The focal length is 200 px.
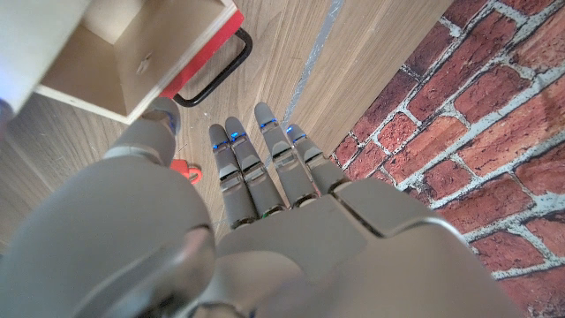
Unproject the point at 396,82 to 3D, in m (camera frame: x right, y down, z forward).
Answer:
(0.276, -0.173, 0.459)

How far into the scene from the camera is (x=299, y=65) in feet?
1.02

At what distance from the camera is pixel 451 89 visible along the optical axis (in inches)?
14.90

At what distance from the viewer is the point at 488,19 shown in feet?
1.06

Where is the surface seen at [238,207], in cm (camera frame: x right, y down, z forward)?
(-2.2, 2.3, 11.2)

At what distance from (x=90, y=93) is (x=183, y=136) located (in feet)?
0.60

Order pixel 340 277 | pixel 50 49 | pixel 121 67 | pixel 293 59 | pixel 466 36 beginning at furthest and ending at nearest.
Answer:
1. pixel 466 36
2. pixel 293 59
3. pixel 121 67
4. pixel 50 49
5. pixel 340 277

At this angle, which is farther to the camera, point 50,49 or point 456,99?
point 456,99

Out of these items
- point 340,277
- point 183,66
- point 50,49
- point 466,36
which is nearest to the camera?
point 340,277

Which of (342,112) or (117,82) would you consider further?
(342,112)

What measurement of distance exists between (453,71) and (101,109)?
1.718ft

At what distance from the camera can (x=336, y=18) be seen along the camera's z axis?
0.905 feet

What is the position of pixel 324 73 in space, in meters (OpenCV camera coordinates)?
(0.081, -0.145, 0.348)

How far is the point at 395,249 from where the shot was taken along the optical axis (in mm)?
54

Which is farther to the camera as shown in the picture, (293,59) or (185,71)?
(293,59)

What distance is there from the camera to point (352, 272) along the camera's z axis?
52mm

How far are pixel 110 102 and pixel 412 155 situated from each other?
0.54 meters

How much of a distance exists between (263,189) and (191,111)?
221mm

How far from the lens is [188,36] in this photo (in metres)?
0.14

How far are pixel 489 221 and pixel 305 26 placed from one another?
0.45 metres

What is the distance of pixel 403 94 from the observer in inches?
17.88

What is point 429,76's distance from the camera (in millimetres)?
404

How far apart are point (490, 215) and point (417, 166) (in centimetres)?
14.1
